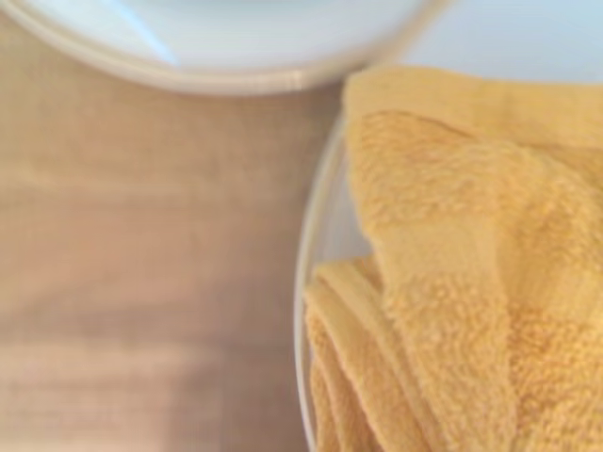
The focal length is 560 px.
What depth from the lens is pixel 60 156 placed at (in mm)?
203

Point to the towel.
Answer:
[451,282]

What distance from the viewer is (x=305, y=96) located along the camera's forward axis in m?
0.20

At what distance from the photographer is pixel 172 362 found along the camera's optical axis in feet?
0.65

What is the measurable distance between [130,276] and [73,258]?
0.070 feet

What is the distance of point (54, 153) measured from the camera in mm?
203

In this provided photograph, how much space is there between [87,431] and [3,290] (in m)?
0.06

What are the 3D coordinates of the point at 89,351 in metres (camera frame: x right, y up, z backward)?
(-0.077, -0.043, -0.201)

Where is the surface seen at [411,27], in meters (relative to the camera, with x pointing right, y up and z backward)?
(0.034, 0.068, -0.191)

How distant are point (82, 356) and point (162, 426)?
0.04m

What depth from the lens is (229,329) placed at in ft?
0.65

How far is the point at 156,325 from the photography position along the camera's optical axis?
0.20 meters

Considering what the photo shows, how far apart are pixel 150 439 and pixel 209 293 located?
2.15 inches

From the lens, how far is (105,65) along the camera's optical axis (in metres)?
0.20

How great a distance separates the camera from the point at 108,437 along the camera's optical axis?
0.20 metres
